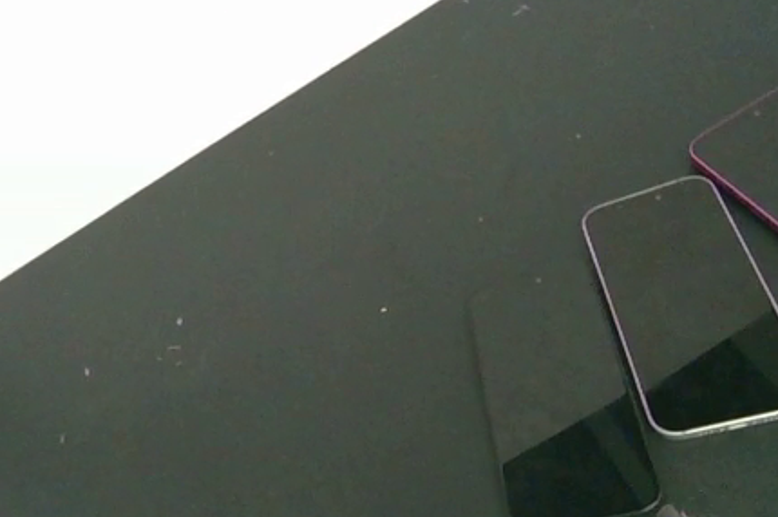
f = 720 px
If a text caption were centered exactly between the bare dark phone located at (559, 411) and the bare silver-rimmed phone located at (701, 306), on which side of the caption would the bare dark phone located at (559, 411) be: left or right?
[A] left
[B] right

A

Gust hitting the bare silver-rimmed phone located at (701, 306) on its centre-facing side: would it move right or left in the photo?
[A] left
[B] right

B

